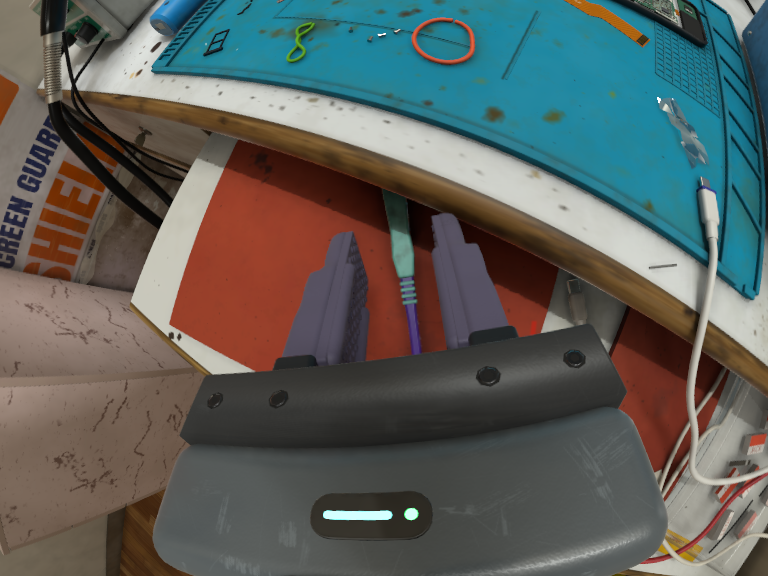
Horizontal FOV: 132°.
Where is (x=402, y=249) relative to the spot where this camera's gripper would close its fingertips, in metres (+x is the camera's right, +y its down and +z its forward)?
(0.004, -0.004, 0.031)

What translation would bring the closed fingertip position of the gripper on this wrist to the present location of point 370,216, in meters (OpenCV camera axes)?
(-0.015, -0.025, 0.045)

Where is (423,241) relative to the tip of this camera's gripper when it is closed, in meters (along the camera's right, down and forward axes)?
(0.016, -0.009, 0.038)

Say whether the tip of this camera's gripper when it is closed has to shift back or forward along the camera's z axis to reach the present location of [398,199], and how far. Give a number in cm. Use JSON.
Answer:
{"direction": "forward", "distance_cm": 3.5}

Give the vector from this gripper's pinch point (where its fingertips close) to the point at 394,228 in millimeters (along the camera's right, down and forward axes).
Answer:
(-1, -16, 33)

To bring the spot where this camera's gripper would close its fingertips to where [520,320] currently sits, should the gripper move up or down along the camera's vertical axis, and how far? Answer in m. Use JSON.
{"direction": "down", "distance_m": 0.036}

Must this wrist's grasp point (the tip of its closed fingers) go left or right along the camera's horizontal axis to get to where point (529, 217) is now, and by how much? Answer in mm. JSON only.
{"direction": "right", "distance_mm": 55}

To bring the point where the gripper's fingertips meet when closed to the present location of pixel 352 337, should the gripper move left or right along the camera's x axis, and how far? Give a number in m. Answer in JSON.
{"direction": "left", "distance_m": 0.017}

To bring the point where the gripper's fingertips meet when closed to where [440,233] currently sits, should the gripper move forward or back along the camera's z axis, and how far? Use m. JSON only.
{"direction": "back", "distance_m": 0.025}

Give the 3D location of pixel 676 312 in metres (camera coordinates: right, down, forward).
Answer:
(0.134, 0.011, 0.112)

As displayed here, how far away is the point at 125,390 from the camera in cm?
46.1

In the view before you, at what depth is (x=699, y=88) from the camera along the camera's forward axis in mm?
115

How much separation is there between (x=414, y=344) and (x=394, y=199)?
0.271ft

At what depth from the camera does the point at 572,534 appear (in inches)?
1.27

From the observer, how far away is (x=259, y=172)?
0.713 feet

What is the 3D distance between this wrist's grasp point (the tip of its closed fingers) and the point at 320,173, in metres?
0.09

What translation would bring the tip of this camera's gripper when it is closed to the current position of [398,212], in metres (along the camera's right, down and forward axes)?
(0.002, -0.025, 0.034)

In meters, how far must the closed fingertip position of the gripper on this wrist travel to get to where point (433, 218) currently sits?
0.02
